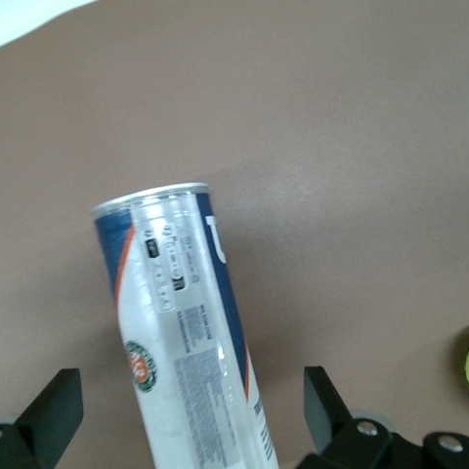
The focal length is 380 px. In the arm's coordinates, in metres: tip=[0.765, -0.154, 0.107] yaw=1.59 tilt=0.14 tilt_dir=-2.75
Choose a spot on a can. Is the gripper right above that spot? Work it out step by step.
Can: at (197, 391)
Going straight down, the gripper lands at: (202, 344)
Gap right in the picture ≈ -0.002 m
Gap up in the picture ≈ -0.026 m
Picture right, in the arm's axes = (cos(yaw), sin(yaw)) = (cos(1.59), sin(1.59)) = (-0.019, 1.000)
Picture up, in the arm's axes = (-sin(yaw), cos(yaw)) = (-1.000, -0.019)
Move = gap right × picture right + gap up × picture up = -0.002 × (-0.019, 1.000) + (-0.026) × (-1.000, -0.019) = (0.026, -0.002) m
Goal = tip + move = (0.765, -0.154) + (0.026, -0.002) = (0.791, -0.156) m
Distance to move = √(0.026² + (-0.002)²) = 0.026 m
Lined up (within 0.02 m)? 0.026 ≥ 0.02, so no
